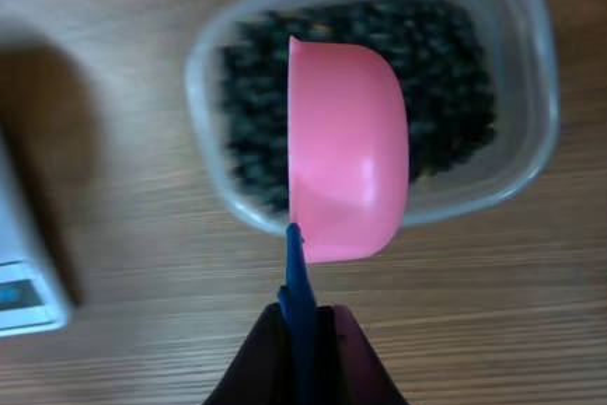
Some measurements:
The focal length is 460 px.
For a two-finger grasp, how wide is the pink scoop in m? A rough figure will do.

0.04 m

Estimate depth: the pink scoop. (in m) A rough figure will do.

0.15 m

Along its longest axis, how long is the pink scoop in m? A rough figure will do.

0.08 m

